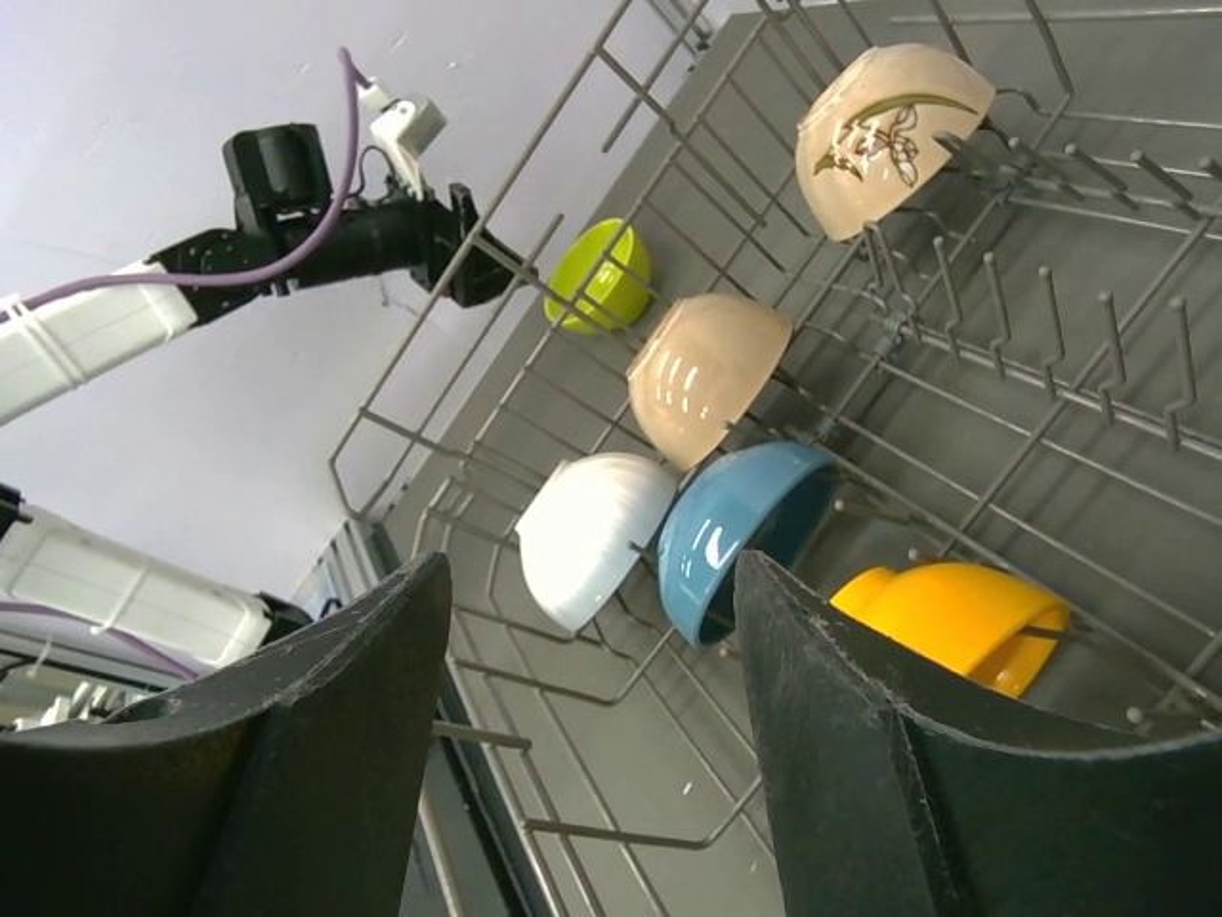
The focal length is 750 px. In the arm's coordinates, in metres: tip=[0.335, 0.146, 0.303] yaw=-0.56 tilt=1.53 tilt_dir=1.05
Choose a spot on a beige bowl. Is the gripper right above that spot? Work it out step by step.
Beige bowl: pixel (867, 148)
Where the gripper would land: (1028, 809)
Offset right in the picture ≈ 0.052 m, ignoring height (the point only appears left of the landing spot because of the viewpoint)
Offset up in the picture ≈ 0.305 m
Picture right, in the arm's axes = (cos(yaw), sin(yaw)) = (cos(-0.56), sin(-0.56)) = (0.847, -0.531)
Picture up, in the arm's axes = (-sin(yaw), cos(yaw)) = (0.531, 0.847)
Move = offset right * picture right + offset up * picture up = 0.052 * (0.847, -0.531) + 0.305 * (0.531, 0.847) = (0.206, 0.231) m
Goal = tip + move = (0.335, 0.146) + (0.206, 0.231) = (0.541, 0.377) m
Distance to move = sqrt(0.206^2 + 0.231^2) = 0.310 m
Lined up (within 0.02 m)? 0.310 >= 0.02, so no
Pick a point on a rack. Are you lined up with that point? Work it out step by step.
Rack: pixel (1003, 371)
Where the gripper would land: (1028, 809)
Offset right in the picture ≈ 0.062 m, ignoring height (the point only appears left of the landing spot because of the viewpoint)
Offset up in the picture ≈ 0.191 m
Picture right, in the arm's axes = (cos(yaw), sin(yaw)) = (cos(-0.56), sin(-0.56)) = (0.847, -0.531)
Picture up, in the arm's axes = (-sin(yaw), cos(yaw)) = (0.531, 0.847)
Move = offset right * picture right + offset up * picture up = 0.062 * (0.847, -0.531) + 0.191 * (0.531, 0.847) = (0.154, 0.129) m
Goal = tip + move = (0.335, 0.146) + (0.154, 0.129) = (0.489, 0.275) m
Distance to move = sqrt(0.154^2 + 0.129^2) = 0.201 m
Lined up (within 0.02 m)? 0.201 >= 0.02, so no
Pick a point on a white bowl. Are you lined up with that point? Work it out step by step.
White bowl: pixel (600, 507)
Where the gripper would land: (1028, 809)
Offset right in the picture ≈ -0.148 m
Offset up in the picture ≈ 0.165 m
Picture right, in the arm's axes = (cos(yaw), sin(yaw)) = (cos(-0.56), sin(-0.56)) = (0.847, -0.531)
Picture up, in the arm's axes = (-sin(yaw), cos(yaw)) = (0.531, 0.847)
Move = offset right * picture right + offset up * picture up = -0.148 * (0.847, -0.531) + 0.165 * (0.531, 0.847) = (-0.038, 0.218) m
Goal = tip + move = (0.335, 0.146) + (-0.038, 0.218) = (0.297, 0.364) m
Distance to move = sqrt((-0.038)^2 + 0.218^2) = 0.221 m
Lined up (within 0.02 m)? 0.221 >= 0.02, so no
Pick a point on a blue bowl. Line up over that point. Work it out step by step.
Blue bowl: pixel (760, 497)
Where the gripper would land: (1028, 809)
Offset right in the picture ≈ -0.041 m
Offset up in the picture ≈ 0.116 m
Picture right, in the arm's axes = (cos(yaw), sin(yaw)) = (cos(-0.56), sin(-0.56)) = (0.847, -0.531)
Picture up, in the arm's axes = (-sin(yaw), cos(yaw)) = (0.531, 0.847)
Move = offset right * picture right + offset up * picture up = -0.041 * (0.847, -0.531) + 0.116 * (0.531, 0.847) = (0.027, 0.120) m
Goal = tip + move = (0.335, 0.146) + (0.027, 0.120) = (0.362, 0.266) m
Distance to move = sqrt(0.027^2 + 0.120^2) = 0.123 m
Lined up to begin with (within 0.02 m)? 0.123 >= 0.02, so no
